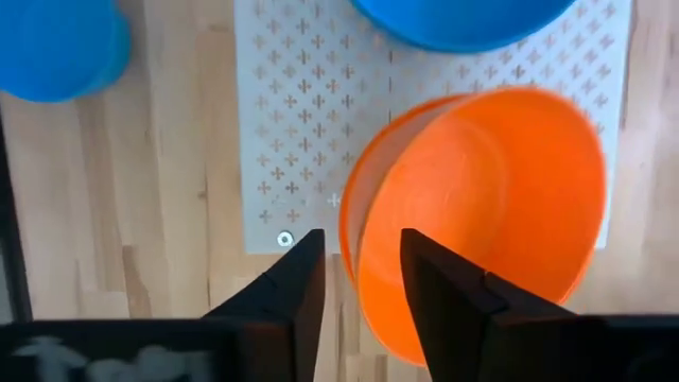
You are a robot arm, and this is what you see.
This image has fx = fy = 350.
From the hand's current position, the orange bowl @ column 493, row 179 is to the right.
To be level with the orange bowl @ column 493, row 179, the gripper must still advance 6.9 cm.
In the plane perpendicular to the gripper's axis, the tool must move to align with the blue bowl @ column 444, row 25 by 4.3 cm right and 7.2 cm up.
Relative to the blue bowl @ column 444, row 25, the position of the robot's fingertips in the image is lower.
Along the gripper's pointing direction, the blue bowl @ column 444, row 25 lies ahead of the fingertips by 9.6 cm.
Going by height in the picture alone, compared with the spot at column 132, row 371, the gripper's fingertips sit higher.
